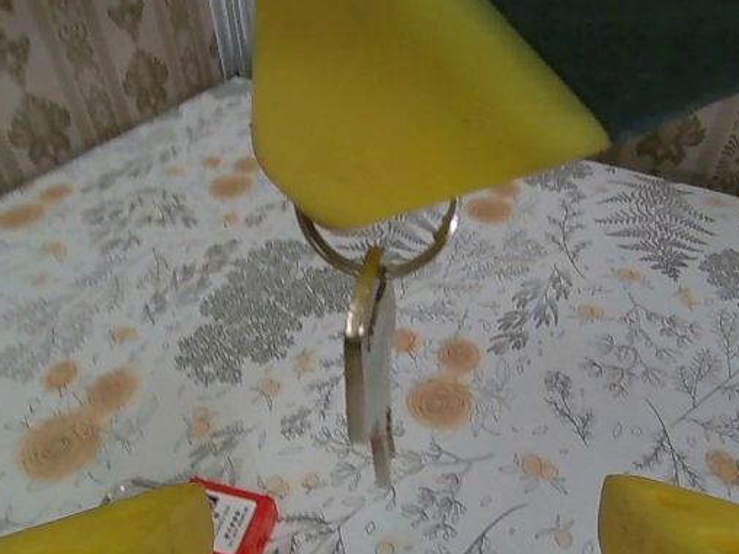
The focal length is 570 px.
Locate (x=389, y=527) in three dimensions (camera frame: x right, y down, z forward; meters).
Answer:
(0.010, 0.127, 0.282)

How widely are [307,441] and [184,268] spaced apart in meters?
0.194

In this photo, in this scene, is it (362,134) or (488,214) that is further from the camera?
(488,214)

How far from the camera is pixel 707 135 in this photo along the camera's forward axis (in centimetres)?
54.6

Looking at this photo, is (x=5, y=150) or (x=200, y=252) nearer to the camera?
(x=200, y=252)

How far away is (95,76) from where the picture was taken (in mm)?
622

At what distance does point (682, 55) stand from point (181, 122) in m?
0.668

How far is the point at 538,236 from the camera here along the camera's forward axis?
46.9cm

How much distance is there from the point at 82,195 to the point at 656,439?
0.510 m

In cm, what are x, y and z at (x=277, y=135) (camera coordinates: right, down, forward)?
(-1.0, -1.6, 6.4)

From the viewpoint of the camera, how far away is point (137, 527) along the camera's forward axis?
7.5 cm

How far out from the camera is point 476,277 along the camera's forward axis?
0.431 metres

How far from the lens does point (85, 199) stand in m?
0.525

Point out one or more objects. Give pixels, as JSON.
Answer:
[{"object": "key ring", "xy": [373, 261]}]

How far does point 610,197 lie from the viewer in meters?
0.515

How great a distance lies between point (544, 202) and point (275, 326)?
0.270 m

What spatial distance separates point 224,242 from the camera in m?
0.472

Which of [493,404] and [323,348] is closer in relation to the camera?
[493,404]
